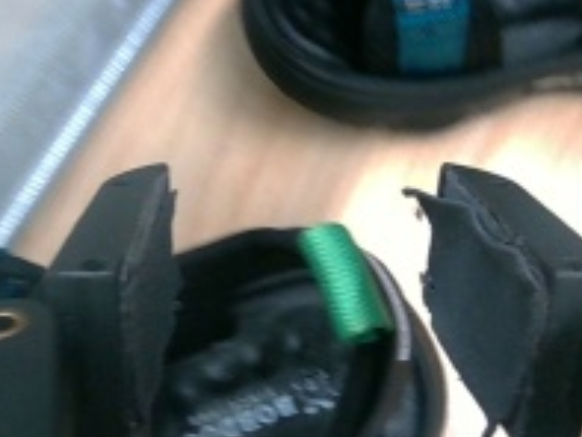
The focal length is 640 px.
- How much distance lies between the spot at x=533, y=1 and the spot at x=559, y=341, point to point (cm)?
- Best guess: 15.8 centimeters.
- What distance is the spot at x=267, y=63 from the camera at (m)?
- It's about 0.207 meters away.
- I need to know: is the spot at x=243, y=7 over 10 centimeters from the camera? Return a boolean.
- True
